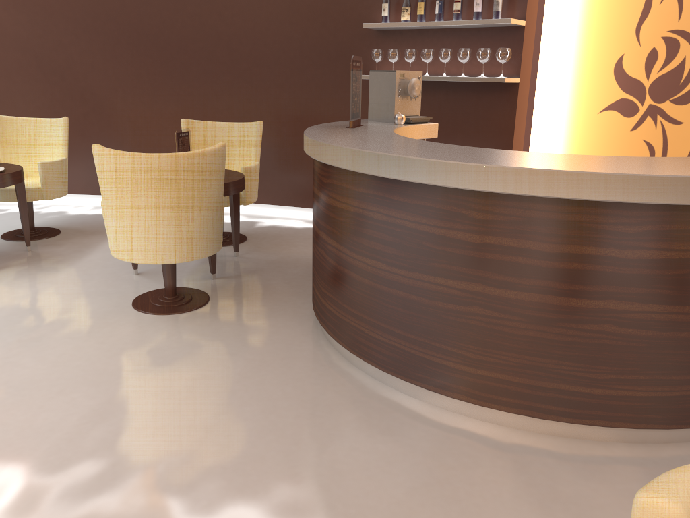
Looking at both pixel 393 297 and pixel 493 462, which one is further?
pixel 393 297

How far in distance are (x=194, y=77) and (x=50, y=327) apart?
3438 millimetres

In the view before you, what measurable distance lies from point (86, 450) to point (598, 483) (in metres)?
1.92

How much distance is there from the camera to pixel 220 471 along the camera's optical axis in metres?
2.20

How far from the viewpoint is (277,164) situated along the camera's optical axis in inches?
239

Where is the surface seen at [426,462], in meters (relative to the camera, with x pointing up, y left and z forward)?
(-0.77, -0.31, 2.28)

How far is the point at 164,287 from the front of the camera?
160 inches

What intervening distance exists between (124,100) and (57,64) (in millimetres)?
762

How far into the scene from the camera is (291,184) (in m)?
6.08

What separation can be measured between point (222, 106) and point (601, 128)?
3.59 metres

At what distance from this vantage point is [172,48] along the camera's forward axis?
235 inches

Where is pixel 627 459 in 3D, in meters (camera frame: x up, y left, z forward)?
(-0.78, -1.10, 2.32)

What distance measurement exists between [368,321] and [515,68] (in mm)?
2932

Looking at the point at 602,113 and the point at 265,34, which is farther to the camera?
the point at 265,34

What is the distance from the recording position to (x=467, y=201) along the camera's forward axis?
2313 mm

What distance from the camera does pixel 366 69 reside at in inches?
216

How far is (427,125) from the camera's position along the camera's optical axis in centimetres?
405

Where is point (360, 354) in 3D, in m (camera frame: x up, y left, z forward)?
(-0.46, -0.07, 2.90)

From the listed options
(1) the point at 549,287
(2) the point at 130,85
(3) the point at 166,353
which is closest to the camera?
(1) the point at 549,287

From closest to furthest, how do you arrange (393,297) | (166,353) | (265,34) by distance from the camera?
(393,297)
(166,353)
(265,34)

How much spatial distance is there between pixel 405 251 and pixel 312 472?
0.96m

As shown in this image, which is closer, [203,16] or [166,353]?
[166,353]

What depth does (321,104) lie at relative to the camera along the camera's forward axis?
5.74 meters
